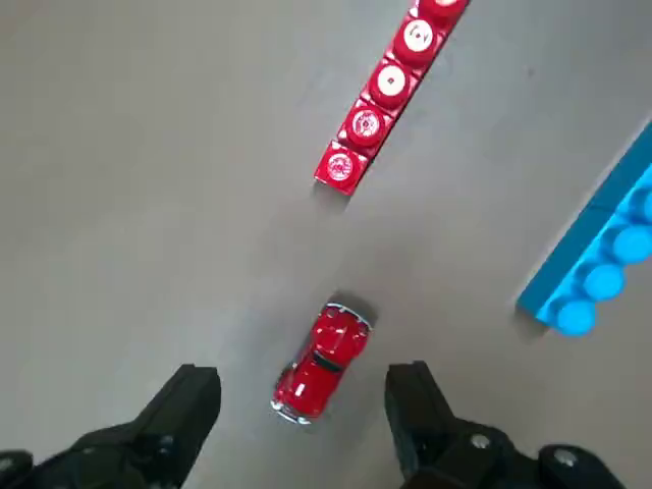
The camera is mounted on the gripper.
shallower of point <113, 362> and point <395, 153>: point <395, 153>
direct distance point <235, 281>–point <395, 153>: 17 cm
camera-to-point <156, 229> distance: 34 cm
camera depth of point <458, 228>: 33 cm
